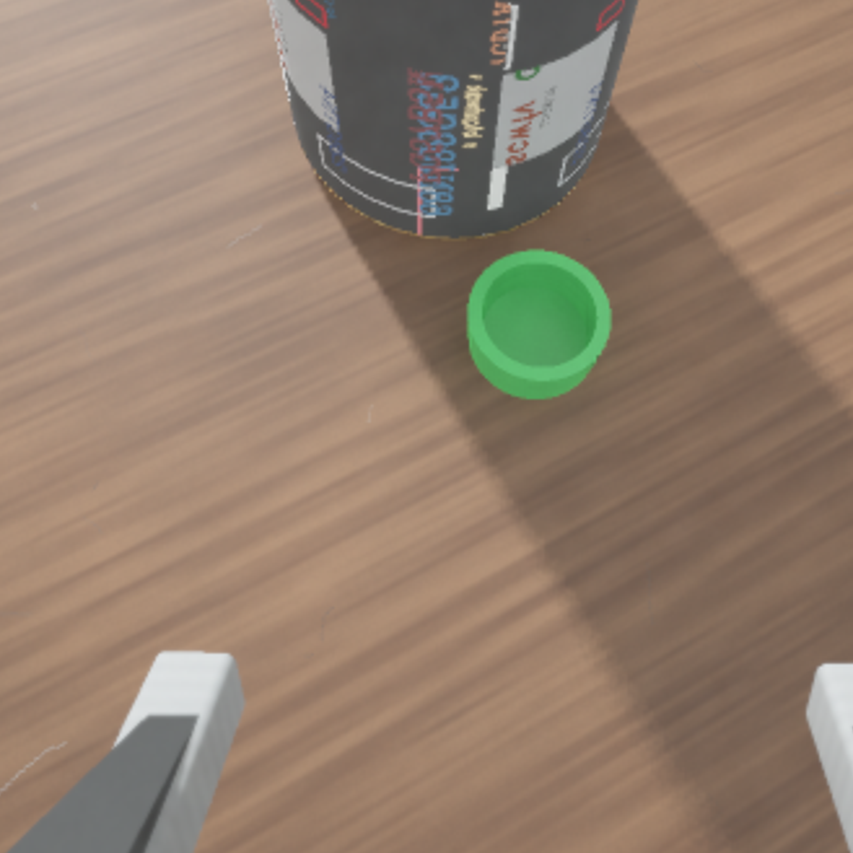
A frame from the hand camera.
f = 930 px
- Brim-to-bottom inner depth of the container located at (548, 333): 0.4 inches
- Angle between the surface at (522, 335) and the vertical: 90°
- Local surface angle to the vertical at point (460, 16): 0°
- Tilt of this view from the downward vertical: 20°
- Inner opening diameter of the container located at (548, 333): 1.0 inches
